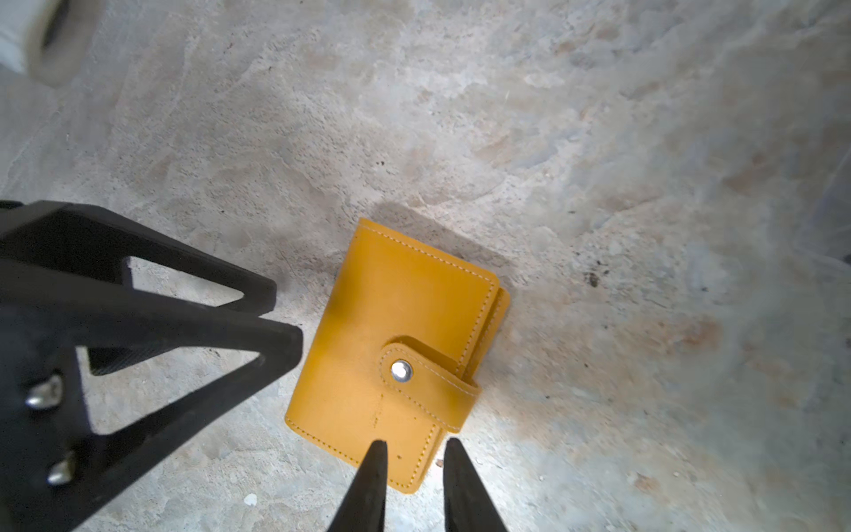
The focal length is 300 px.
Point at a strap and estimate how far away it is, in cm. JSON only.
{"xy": [435, 390], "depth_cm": 13.1}
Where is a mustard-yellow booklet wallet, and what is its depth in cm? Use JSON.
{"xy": [415, 311], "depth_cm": 13.5}
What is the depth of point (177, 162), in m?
0.198
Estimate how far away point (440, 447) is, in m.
0.150
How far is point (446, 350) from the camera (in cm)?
13.1
